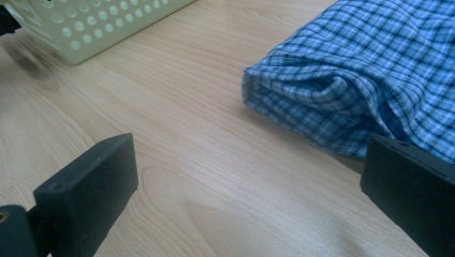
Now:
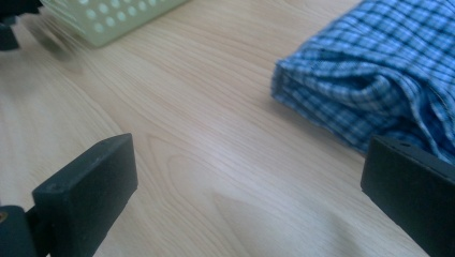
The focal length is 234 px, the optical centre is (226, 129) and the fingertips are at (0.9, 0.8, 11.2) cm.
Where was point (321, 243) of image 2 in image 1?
[293, 244]
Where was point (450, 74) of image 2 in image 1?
[407, 73]
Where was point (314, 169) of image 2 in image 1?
[286, 172]
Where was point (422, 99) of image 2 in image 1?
[379, 97]
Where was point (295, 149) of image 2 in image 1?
[267, 153]
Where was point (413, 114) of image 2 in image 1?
[371, 111]
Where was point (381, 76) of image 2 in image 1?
[338, 77]
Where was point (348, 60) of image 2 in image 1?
[310, 64]
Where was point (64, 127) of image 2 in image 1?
[38, 145]
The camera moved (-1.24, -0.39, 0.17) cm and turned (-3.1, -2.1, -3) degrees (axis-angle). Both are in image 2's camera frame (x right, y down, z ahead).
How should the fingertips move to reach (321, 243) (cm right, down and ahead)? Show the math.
In image 1: (293, 244)
Lens distortion: small
Corrected for the turn = (293, 244) rotated by (3.1, 2.1, 3) degrees = (295, 233)
Disparity in x = 295 − 321 = -26 px
Pixels from centre = 295 − 226 = 69 px
Depth = (focal length × move right − pixels from centre × move ahead) ÷ disparity = (234 × (-1.24) − 69 × 0.17) ÷ (-26) = (-290.16 − 11.73) ÷ (-26) = -301.89 ÷ (-26) = 11.6 cm
Right of the camera ≈ 4.8 cm
Down from the camera ≈ 5.8 cm
From the fingertips = (right, down, depth) − fingertips = (4.8, 5.8, 11.6) − (0.9, 0.8, 11.2) = (3.9, 5.0, 0.4) cm
Between the fingers? no
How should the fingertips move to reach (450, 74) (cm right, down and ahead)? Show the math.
In image 1: (407, 73)
Lens distortion: small
Corrected for the turn = (407, 73) rotated by (3.1, 2.1, 3) degrees = (427, 68)
Disparity in x = 427 − 450 = -23 px
Pixels from centre = 427 − 226 = 201 px
Depth = (focal length × move right − pixels from centre × move ahead) ÷ disparity = (234 × (-1.24) − 201 × 0.17) ÷ (-23) = (-290.16 − 34.17) ÷ (-23) = -324.33 ÷ (-23) = 14.1 cm
Right of the camera = (x − centre x) × depth ÷ focal length = (450 − 226) × 14.1 ÷ 234 = 13.5 cm
Down from the camera = (y − centre y) × depth ÷ focal length = (74 − 129) × 14.1 ÷ 234 = -3.3 cm
From the fingertips = (right, down, depth) − fingertips = (13.5, -3.3, 14.1) − (0.9, 0.8, 11.2) = (12.6, -4.1, 2.9) cm
Between the fingers? no
